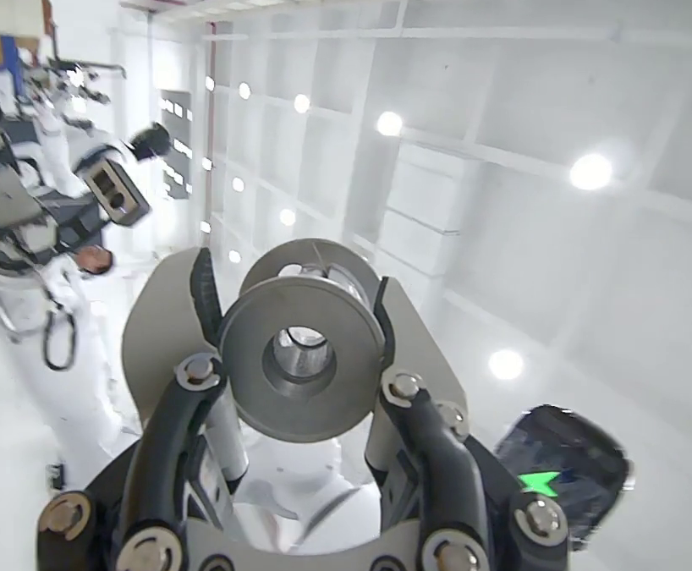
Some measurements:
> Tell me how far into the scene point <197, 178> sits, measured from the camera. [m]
8.25 meters
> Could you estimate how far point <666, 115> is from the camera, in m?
3.90 meters
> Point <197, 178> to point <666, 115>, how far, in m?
7.49 meters
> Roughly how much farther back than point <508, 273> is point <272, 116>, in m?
2.27 meters
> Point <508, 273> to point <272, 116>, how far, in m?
4.90 meters
